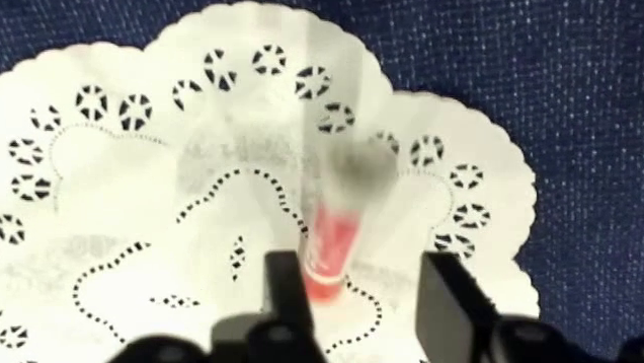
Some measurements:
How far off is the marker near (333, 236) from whoever took this picture?
Maybe 290 millimetres.
What distance separates the point at (186, 361) from the camera?
I'd say 114 millimetres.
Along the viewing direction, how far away is the point at (27, 28)?
Close to 240 millimetres.
What's farther from the viewpoint: the point at (427, 28) or the point at (591, 305)?
The more distant is the point at (591, 305).
Quick one: depth of the point at (1, 191)?
The depth is 272 millimetres.
